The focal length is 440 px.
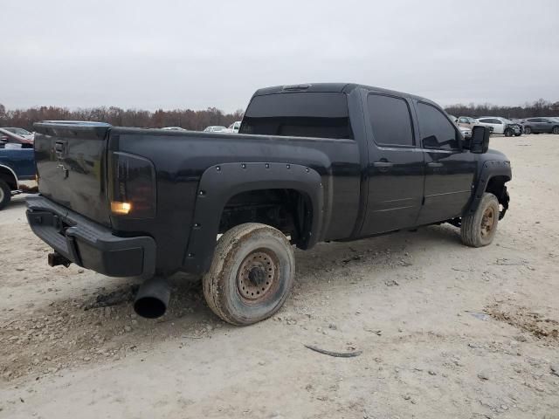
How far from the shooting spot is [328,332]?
338 centimetres

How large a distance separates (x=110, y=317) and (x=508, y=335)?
10.3ft

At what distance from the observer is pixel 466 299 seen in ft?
13.5

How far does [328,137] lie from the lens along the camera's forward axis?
165 inches

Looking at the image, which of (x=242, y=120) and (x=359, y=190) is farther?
(x=242, y=120)

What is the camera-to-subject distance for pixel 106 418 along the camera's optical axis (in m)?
2.33

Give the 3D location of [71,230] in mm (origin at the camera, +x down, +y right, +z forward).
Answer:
(139, -1355, 2850)

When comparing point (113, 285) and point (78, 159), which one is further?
point (113, 285)

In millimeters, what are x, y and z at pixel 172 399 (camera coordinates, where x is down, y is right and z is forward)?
(1089, -614, 2512)

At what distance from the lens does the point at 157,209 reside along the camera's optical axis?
2.75m

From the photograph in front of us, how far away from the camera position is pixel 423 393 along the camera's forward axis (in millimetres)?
2598

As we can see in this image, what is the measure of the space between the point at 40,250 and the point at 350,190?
400cm

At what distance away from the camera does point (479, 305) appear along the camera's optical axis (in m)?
3.98

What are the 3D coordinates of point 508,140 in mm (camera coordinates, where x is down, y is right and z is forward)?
(-4511, 14893, 28453)

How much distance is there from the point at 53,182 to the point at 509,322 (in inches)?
153

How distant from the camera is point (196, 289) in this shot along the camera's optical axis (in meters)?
4.12

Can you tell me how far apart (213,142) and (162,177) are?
1.44 ft

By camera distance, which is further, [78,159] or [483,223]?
[483,223]

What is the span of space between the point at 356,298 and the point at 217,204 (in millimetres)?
1801

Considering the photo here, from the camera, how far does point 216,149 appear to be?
9.64 feet

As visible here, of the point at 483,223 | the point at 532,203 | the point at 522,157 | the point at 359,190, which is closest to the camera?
the point at 359,190

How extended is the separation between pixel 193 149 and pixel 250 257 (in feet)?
3.21

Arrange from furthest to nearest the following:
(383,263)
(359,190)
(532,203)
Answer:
(532,203) > (383,263) > (359,190)
